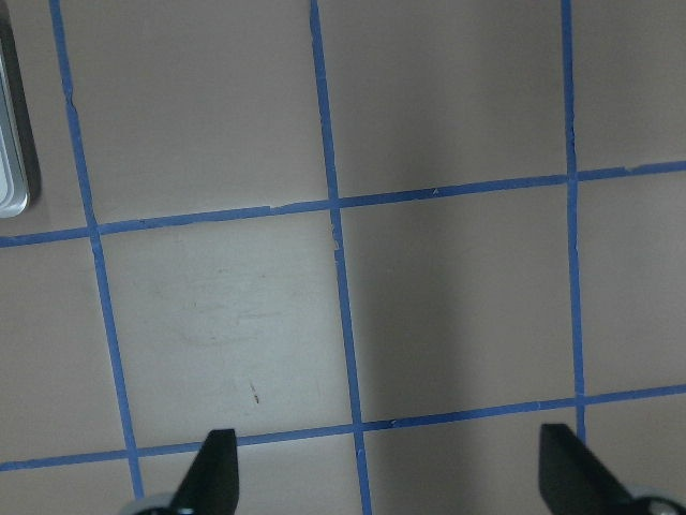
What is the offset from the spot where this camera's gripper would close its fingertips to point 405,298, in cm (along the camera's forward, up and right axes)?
(34.9, 1.7, 4.9)

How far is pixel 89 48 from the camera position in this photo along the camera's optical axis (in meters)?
0.468

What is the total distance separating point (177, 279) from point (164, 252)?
0.097ft

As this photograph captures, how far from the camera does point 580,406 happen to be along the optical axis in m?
0.531

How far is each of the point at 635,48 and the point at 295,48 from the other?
0.330 metres

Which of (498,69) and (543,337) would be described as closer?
(498,69)

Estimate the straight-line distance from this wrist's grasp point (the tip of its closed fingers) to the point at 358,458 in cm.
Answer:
40.2

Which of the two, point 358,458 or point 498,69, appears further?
point 358,458

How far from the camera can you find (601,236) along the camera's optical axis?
19.94 inches

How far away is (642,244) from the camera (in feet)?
1.670

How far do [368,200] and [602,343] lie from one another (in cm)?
29.0

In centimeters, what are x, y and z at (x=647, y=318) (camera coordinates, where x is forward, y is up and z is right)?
(52.0, -6.1, 31.7)

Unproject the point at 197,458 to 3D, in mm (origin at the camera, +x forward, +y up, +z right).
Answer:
(128, -51, -38)

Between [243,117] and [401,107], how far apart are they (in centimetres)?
15.3

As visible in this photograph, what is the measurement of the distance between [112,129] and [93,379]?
253 millimetres

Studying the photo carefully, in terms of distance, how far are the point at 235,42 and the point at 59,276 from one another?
0.944 ft

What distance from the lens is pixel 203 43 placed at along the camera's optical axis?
470mm

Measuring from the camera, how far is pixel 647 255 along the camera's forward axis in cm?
51.1

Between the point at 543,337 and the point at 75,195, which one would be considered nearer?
the point at 75,195

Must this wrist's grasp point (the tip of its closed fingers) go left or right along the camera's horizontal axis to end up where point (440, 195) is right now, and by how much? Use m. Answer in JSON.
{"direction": "right", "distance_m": 0.081}

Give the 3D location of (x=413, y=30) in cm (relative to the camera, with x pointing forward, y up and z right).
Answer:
(47.4, 21.8, 6.4)

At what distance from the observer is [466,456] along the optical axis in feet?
1.754

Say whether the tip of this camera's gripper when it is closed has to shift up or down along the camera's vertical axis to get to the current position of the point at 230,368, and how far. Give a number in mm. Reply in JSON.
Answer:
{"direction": "down", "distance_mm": 55}

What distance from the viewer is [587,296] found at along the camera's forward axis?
0.515m

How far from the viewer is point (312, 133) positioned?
1.591 ft
